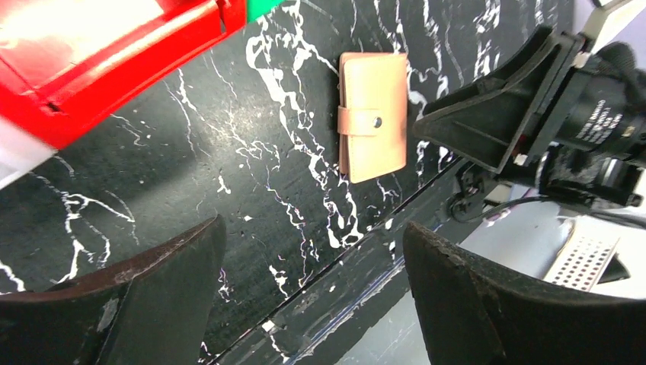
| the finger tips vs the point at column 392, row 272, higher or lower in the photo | Higher. |
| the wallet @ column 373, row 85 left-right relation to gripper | Right. |
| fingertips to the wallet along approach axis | 157mm. |
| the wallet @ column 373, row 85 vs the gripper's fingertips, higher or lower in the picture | Higher. |
